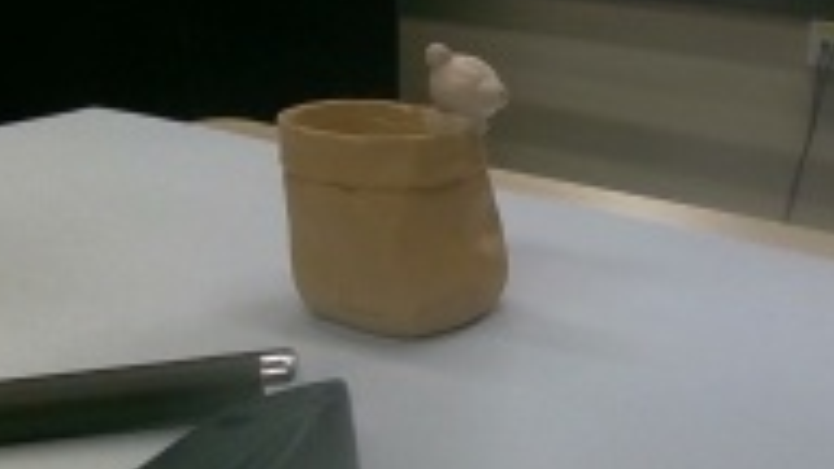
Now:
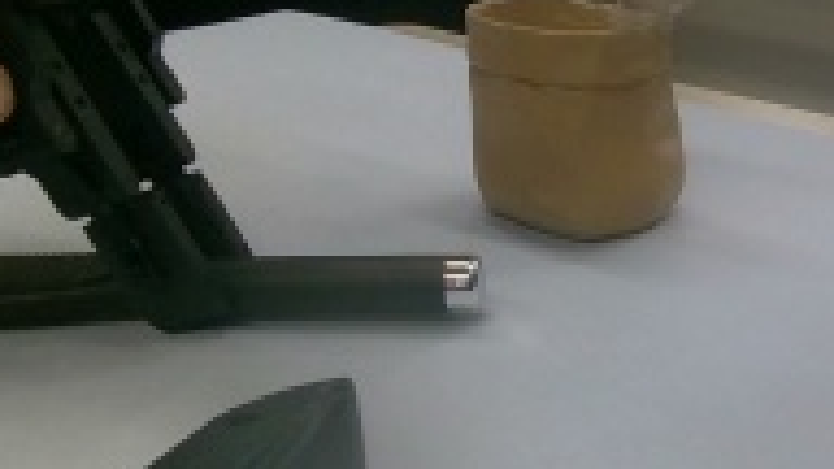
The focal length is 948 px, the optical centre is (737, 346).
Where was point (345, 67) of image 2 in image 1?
[157, 167]
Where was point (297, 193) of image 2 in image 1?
[100, 303]
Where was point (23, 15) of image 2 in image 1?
out of view
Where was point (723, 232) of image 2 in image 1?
[550, 322]
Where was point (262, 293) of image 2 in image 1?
[66, 407]
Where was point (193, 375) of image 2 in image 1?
out of view
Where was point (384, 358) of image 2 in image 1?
out of view
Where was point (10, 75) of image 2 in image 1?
out of view
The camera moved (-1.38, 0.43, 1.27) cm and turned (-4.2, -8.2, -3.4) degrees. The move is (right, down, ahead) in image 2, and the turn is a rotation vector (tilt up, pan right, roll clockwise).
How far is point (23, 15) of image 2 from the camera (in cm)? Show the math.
Match in image 1: out of view, so can't triangulate
Estimated depth ≈ 24.4 cm
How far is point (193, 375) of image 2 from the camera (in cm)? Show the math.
Match in image 1: out of view, so can't triangulate
Estimated depth ≈ 27.2 cm
